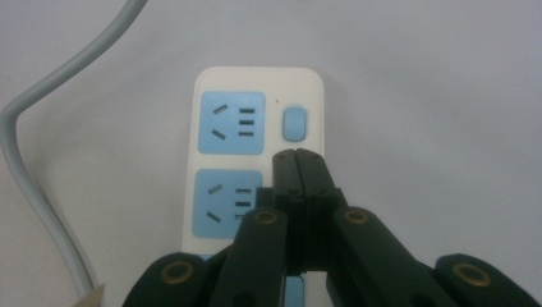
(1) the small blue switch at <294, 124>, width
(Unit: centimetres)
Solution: 1.2 centimetres
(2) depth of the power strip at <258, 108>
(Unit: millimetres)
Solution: 147 millimetres
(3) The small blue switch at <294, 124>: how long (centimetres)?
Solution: 1.8 centimetres
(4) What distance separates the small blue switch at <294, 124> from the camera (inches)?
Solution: 5.7 inches
